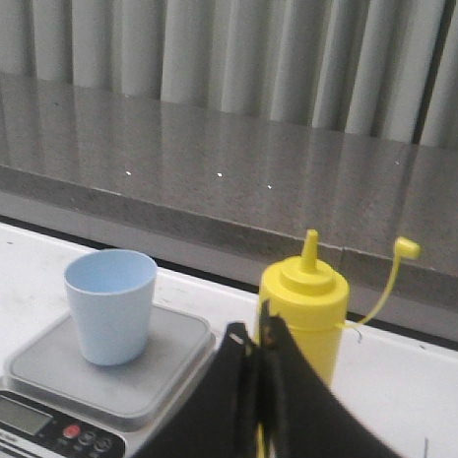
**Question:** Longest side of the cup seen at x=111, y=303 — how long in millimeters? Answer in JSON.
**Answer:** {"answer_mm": 101}

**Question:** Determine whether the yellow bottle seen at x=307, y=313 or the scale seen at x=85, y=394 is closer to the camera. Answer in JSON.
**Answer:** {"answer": "yellow bottle"}

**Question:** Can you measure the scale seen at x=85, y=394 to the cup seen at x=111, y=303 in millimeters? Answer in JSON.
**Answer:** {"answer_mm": 80}

